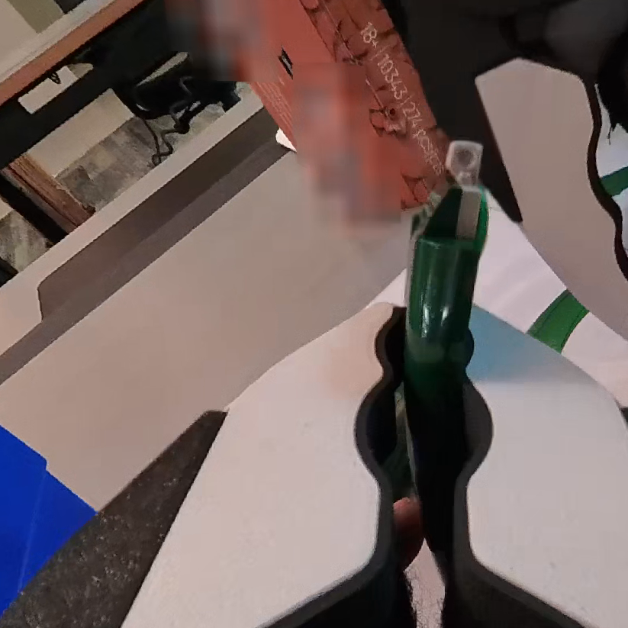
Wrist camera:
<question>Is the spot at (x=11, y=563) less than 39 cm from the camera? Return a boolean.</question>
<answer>True</answer>
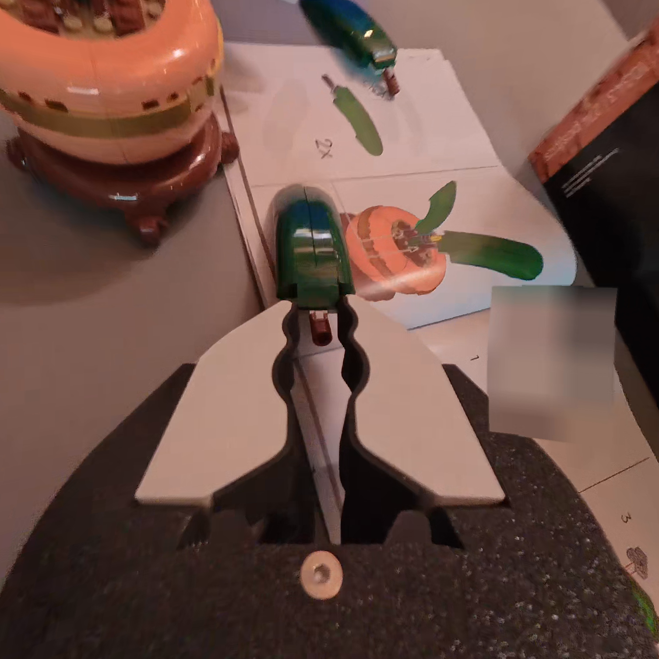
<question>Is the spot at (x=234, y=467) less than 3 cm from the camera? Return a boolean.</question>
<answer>False</answer>
